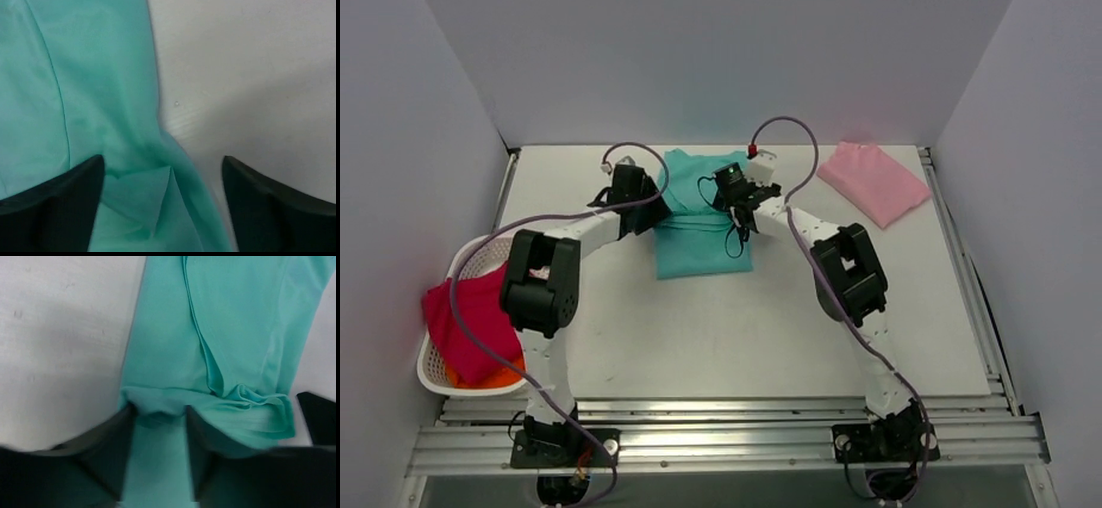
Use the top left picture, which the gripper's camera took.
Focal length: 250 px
depth of the shirt @ (x=89, y=75)
Roughly is fine.
The camera's distance to the shirt @ (x=89, y=75) comes out to 20 centimetres.
For the log: distance between the shirt @ (x=89, y=75) and the spot at (x=258, y=224)? Roughly is fine.
The distance from the shirt @ (x=89, y=75) to the spot at (x=258, y=224) is 16 centimetres.
How much further from the camera does the spot at (x=9, y=34) appear to be than the spot at (x=258, y=224)? Roughly is fine.
Subtracting the depth of the spot at (x=258, y=224) from that of the spot at (x=9, y=34) gives 12 centimetres.
If you measured straight from the spot at (x=246, y=235) to the spot at (x=9, y=34) with a ruler, what would you get? Roughly is fine.
Straight-line distance, the spot at (x=246, y=235) to the spot at (x=9, y=34): 24 centimetres.
What's the spatial distance between the spot at (x=335, y=194) and the spot at (x=103, y=66)? Roughly is fine.
A straight line from the spot at (x=335, y=194) to the spot at (x=103, y=66) would be 19 centimetres long.
Measure the spot at (x=274, y=213) to the spot at (x=31, y=113), straight line. Roughly is fine.
A string stretched from the spot at (x=274, y=213) to the spot at (x=31, y=113) would measure 20 centimetres.
Is the spot at (x=246, y=235) located more distant from the camera compared to the spot at (x=335, y=194)?
Nope
